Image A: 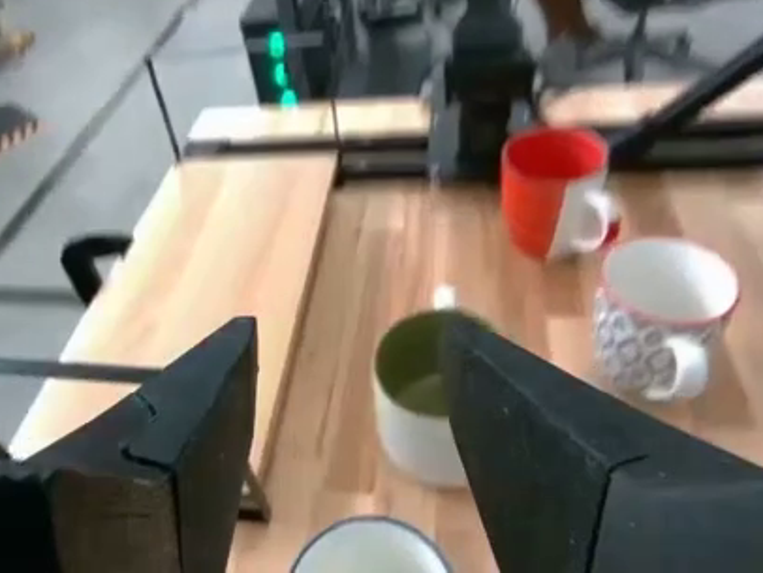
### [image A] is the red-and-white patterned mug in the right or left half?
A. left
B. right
B. right

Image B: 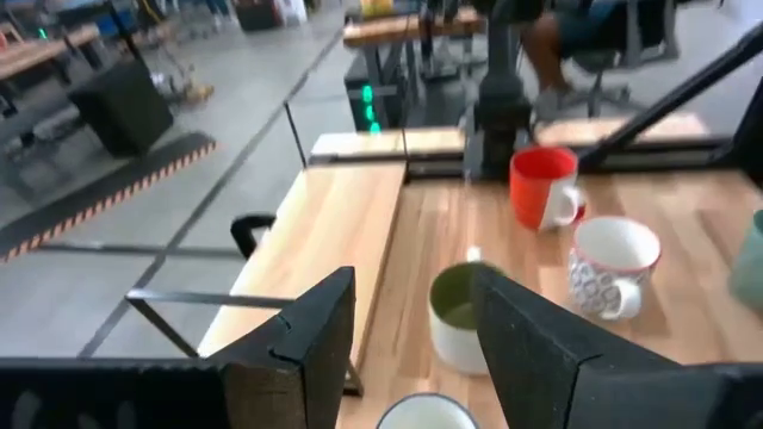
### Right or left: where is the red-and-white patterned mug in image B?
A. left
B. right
B. right

